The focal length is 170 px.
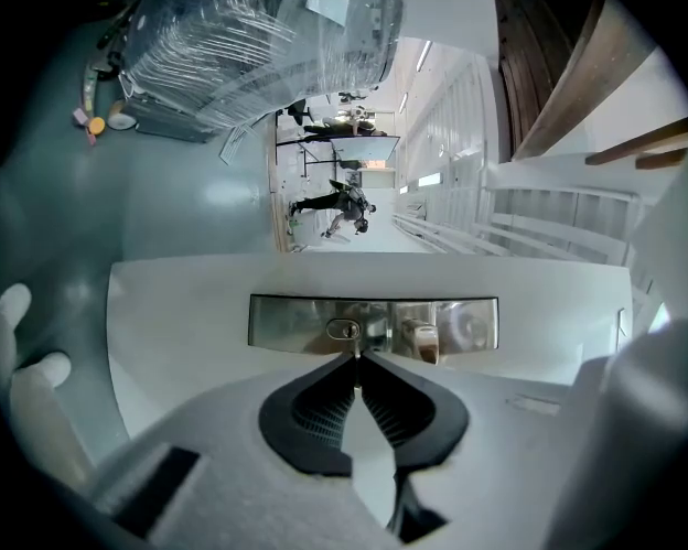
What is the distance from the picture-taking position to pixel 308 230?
9.371 ft

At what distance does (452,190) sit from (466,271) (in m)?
2.587

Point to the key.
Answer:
(357,349)

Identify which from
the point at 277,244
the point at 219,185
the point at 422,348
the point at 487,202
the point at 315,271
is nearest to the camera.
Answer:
the point at 422,348

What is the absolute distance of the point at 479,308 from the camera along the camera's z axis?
0.171 m

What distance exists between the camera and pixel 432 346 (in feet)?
0.445

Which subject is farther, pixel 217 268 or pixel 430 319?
pixel 217 268

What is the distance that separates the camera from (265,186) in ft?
5.484

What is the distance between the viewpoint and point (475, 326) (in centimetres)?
16.7

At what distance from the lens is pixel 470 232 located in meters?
1.687

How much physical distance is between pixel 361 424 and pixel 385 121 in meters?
5.417

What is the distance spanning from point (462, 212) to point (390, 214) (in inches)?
90.68

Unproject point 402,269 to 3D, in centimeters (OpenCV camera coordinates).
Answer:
(7.1, -0.7, 19.4)

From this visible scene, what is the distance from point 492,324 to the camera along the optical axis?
0.167 metres

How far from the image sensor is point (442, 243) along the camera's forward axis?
7.782 ft

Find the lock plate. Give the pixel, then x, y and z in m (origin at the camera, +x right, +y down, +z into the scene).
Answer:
(291, 321), at (-0.063, 0.056, 0.194)

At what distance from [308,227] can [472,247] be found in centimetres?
250.6

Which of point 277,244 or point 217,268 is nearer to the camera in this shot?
point 217,268

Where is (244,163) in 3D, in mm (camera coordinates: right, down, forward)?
(-881, -973, 1178)
